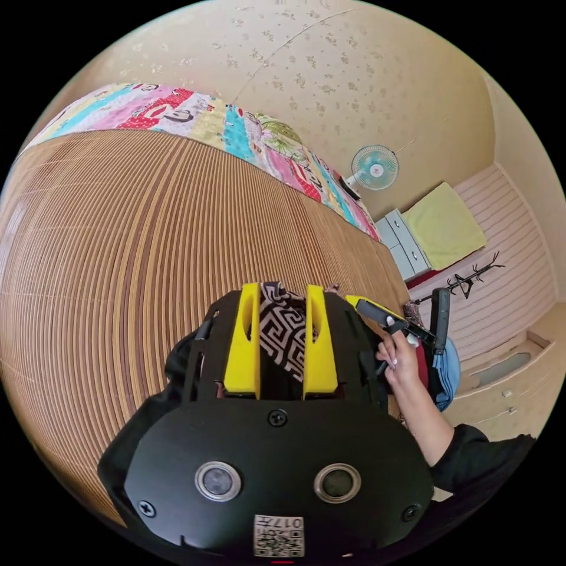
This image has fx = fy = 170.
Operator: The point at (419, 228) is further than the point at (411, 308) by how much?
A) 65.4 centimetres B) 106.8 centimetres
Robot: B) 106.8 centimetres
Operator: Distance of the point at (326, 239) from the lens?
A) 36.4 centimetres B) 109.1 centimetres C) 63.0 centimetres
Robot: C) 63.0 centimetres
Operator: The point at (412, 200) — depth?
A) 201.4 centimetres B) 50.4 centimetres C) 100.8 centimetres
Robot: A) 201.4 centimetres
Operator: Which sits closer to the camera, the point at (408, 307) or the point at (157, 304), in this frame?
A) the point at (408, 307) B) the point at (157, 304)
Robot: B) the point at (157, 304)
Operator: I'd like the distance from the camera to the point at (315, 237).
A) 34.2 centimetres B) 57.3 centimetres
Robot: B) 57.3 centimetres
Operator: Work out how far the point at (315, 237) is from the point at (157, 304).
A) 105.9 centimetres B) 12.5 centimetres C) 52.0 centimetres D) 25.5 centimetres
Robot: C) 52.0 centimetres
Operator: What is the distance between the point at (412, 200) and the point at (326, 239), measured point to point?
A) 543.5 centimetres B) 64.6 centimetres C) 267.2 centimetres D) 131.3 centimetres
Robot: C) 267.2 centimetres
